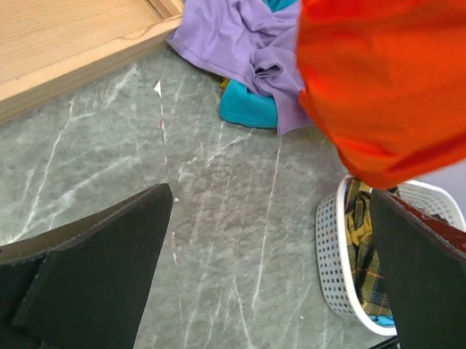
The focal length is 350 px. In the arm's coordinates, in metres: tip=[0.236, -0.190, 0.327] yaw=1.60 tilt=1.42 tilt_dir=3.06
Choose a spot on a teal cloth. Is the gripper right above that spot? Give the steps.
Teal cloth: at (244, 108)
Spot straight below the gripper: (100, 279)
Error right in the image ≈ 0.123 m
Error up in the image ≈ 0.246 m
Image right, in the arm's axes = (cos(yaw), sin(yaw)) = (cos(1.60), sin(1.60)) = (-0.029, 1.000)
Image up, in the arm's axes = (-sin(yaw), cos(yaw)) = (-1.000, -0.029)
Move = error right * image right + error up * image up = 0.123 * (-0.029, 1.000) + 0.246 * (-1.000, -0.029) = (-0.250, 0.116) m
Goal = tip + move = (0.236, -0.190) + (-0.250, 0.116) = (-0.014, -0.074) m
Length of the move = sqrt((-0.250)^2 + 0.116^2) = 0.276 m
Lined up (within 0.02 m)? 0.276 >= 0.02, so no
